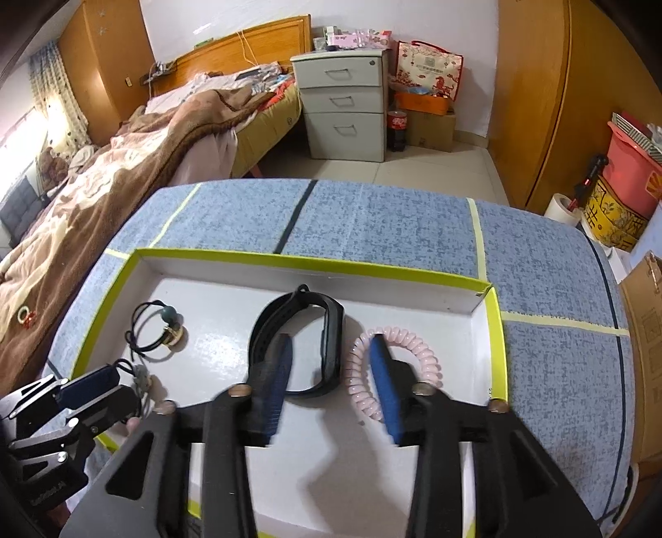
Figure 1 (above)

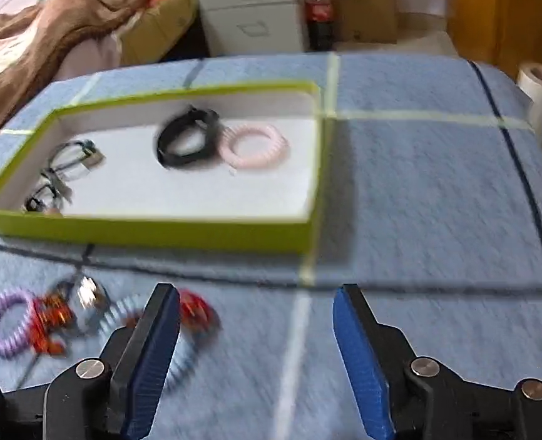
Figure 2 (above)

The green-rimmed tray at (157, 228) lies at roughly two hundred twenty-eight millimetres from the camera.
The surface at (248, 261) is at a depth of two hundred thirty-three millimetres.
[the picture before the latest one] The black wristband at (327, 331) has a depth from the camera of one hundred thirty-three millimetres.
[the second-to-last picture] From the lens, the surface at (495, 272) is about one hundred fifty-nine millimetres away.
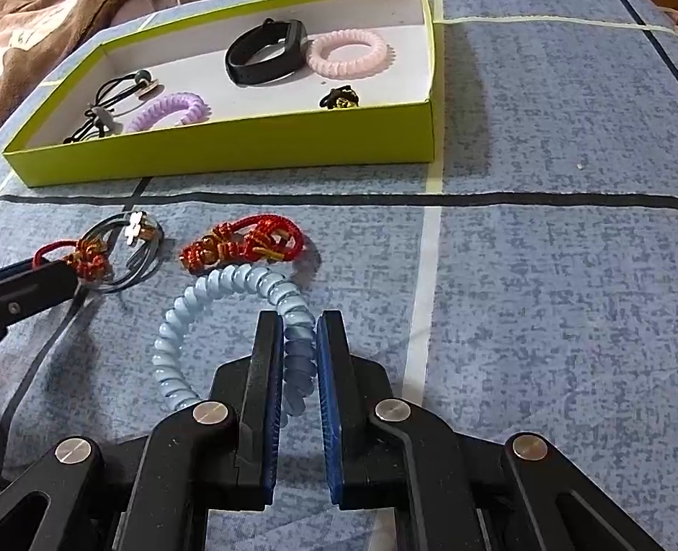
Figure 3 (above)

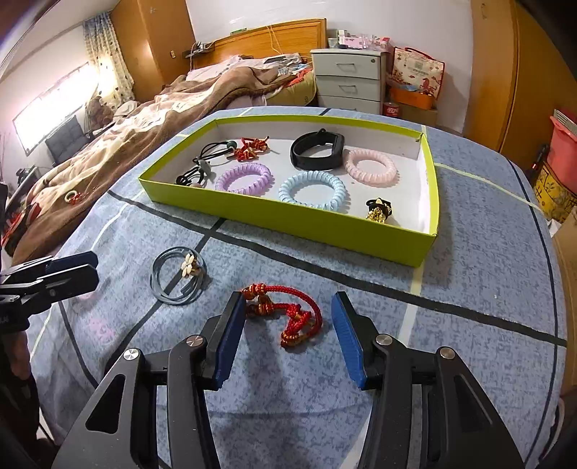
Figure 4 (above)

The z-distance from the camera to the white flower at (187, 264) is one hundred forty millimetres.
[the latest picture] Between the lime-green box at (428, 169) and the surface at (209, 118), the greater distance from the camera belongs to the surface at (209, 118).
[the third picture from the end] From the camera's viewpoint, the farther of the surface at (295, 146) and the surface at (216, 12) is the surface at (216, 12).
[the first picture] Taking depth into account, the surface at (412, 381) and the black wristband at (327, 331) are fifty-eight millimetres apart.
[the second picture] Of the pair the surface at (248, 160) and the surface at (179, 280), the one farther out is the surface at (248, 160).
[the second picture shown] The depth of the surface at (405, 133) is two hundred ninety-one millimetres.
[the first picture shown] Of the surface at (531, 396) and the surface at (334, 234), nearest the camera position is the surface at (531, 396).
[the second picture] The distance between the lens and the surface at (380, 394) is seventy-three millimetres.
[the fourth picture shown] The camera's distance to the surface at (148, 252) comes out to one hundred sixty-nine millimetres.
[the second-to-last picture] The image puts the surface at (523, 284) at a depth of one hundred forty-nine millimetres.
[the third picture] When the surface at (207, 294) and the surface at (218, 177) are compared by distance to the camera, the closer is the surface at (207, 294).
